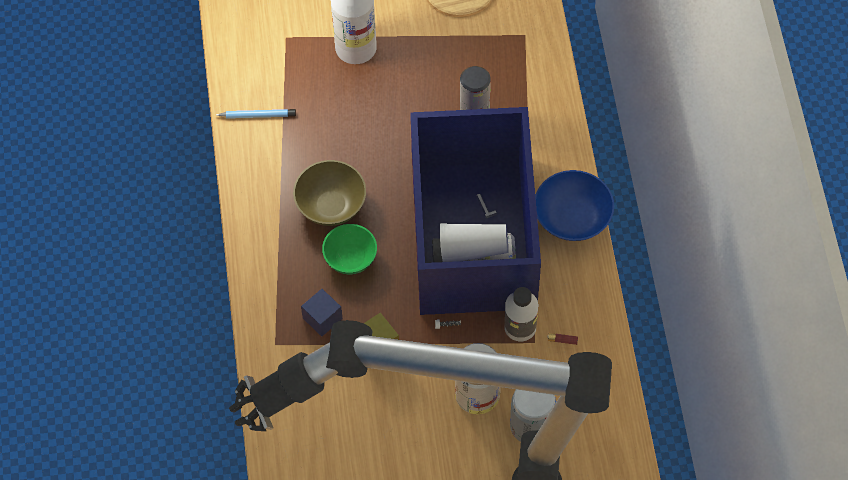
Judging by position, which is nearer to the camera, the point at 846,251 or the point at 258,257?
the point at 258,257

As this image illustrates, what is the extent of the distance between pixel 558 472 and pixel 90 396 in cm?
142.2

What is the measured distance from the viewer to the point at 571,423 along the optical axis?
2.942 m

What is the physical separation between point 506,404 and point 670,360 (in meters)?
0.986

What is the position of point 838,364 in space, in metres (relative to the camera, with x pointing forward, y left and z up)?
(2.839, -0.587, -0.176)

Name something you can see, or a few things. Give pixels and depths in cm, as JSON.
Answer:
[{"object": "block", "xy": [321, 312], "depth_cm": 336.3}, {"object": "marker", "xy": [258, 113], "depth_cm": 358.9}]

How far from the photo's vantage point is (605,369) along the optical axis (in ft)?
9.354

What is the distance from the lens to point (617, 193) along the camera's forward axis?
4.431 metres

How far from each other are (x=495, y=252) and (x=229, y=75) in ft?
2.149

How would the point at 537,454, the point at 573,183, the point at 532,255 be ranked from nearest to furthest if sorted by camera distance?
1. the point at 537,454
2. the point at 532,255
3. the point at 573,183

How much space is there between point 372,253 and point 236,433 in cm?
87.5

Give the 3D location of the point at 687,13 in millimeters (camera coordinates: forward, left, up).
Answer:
(3593, -473, 406)

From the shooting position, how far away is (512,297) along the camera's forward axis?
3312 millimetres

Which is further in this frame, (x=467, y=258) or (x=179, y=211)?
(x=179, y=211)

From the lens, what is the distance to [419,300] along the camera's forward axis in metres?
3.371

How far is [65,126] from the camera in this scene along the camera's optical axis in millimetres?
4531

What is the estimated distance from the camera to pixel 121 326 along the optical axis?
14.089 feet

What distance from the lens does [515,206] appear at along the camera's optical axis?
3.505m
